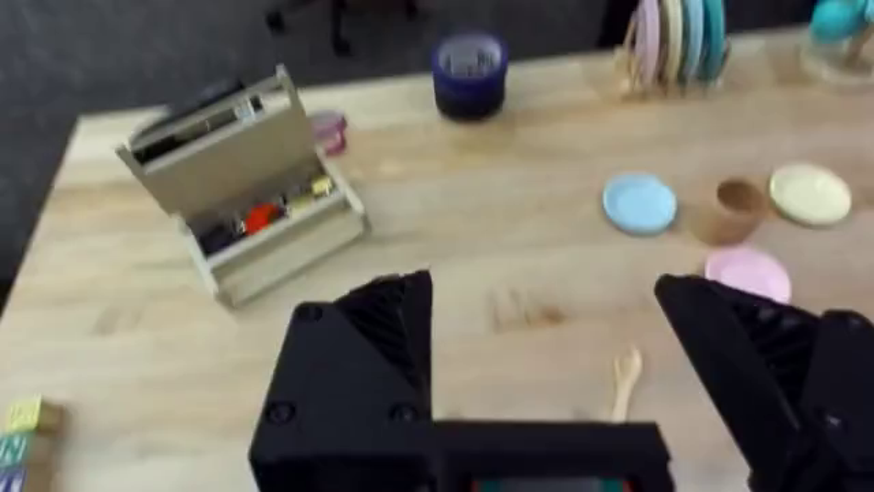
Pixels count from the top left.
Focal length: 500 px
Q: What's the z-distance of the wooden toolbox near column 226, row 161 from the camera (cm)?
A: Roughly 54.2 centimeters.
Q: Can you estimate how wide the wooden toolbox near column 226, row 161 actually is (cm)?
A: I'd put it at 17.6 centimeters.
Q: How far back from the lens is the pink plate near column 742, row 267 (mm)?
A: 515 millimeters, roughly.
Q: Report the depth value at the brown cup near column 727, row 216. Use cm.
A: 49.2 centimeters.
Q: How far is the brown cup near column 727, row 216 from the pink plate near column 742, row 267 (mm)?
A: roughly 63 millimeters
